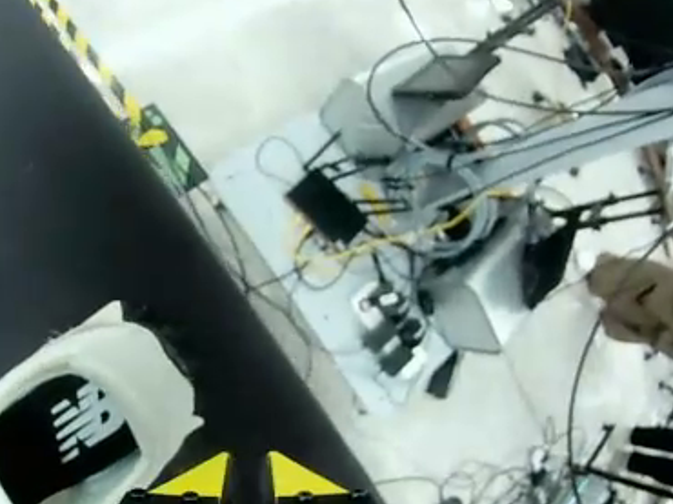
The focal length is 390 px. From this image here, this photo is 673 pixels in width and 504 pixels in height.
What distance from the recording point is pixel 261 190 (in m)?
0.940

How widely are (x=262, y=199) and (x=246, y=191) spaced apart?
44 millimetres

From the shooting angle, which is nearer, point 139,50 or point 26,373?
point 26,373

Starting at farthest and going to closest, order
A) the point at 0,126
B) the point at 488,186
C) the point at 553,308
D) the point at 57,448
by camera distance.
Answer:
the point at 553,308, the point at 488,186, the point at 0,126, the point at 57,448

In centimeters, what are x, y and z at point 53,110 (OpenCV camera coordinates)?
(-18.9, -11.1, 20.4)

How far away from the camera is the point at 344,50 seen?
1.274 meters

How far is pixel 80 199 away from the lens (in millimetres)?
205

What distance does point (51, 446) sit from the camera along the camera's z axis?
14.0 centimetres

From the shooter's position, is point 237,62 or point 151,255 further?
point 237,62

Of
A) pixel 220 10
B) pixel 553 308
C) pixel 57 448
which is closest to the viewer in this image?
pixel 57 448

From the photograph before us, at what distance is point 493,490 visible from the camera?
126.6cm

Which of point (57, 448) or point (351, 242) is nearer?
point (57, 448)

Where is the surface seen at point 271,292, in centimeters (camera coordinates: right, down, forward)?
(-16.1, 10.0, 94.7)

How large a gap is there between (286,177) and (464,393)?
931mm

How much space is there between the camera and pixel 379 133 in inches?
34.01

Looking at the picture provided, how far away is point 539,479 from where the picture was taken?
1364 mm

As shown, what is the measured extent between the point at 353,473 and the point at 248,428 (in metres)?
0.091

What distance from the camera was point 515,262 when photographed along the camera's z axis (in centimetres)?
95.5

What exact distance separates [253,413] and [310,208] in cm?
76.1

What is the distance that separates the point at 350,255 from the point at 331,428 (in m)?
0.742

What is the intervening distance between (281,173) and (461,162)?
0.450m

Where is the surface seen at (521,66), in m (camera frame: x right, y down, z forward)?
(1.049, -1.025, 1.755)

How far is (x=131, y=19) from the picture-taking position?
0.983 metres
